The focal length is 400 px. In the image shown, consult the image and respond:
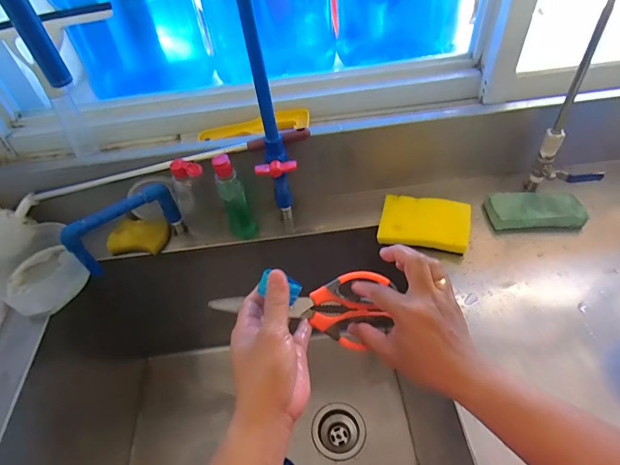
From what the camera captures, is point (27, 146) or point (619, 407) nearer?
point (619, 407)

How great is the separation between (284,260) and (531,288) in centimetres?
73.8

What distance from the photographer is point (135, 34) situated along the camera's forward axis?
1.009 meters

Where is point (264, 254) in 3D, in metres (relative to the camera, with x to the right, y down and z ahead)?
(-0.138, 0.068, 1.233)

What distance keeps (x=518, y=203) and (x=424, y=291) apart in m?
0.416

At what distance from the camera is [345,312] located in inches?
17.61

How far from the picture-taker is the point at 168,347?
42.35 inches

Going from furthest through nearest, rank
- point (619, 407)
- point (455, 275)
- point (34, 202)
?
1. point (34, 202)
2. point (455, 275)
3. point (619, 407)

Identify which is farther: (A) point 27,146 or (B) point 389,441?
(B) point 389,441

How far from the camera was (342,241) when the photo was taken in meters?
0.911

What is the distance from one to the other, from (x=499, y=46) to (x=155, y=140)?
0.625 meters

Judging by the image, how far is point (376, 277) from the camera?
0.470m

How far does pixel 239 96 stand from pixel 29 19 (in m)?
0.466

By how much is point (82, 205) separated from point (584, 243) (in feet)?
2.907

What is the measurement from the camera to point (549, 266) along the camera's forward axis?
0.645m

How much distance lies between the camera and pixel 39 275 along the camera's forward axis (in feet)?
2.285

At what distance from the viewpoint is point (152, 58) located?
106.3 cm

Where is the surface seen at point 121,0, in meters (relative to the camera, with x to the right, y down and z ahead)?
(-0.450, -0.556, 0.963)

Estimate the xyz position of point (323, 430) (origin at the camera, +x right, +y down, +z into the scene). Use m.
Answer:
(0.029, 0.426, 0.868)

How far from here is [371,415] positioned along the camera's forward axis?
876 millimetres

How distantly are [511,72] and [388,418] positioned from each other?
72.1cm

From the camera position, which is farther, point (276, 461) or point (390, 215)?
point (390, 215)

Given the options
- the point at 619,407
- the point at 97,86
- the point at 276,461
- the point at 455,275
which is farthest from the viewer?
the point at 97,86
